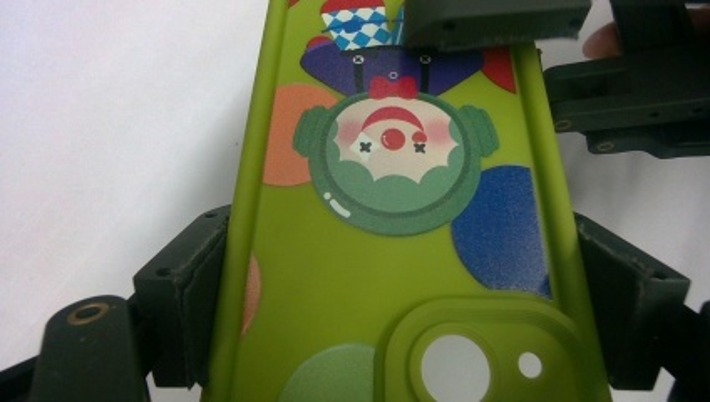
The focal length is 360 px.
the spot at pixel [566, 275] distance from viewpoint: 7.4cm
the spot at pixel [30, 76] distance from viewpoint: 19.7cm
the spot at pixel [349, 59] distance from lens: 9.5cm
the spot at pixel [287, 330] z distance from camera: 7.4cm
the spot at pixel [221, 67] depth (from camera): 20.1cm
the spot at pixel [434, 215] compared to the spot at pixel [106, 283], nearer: the spot at pixel [434, 215]
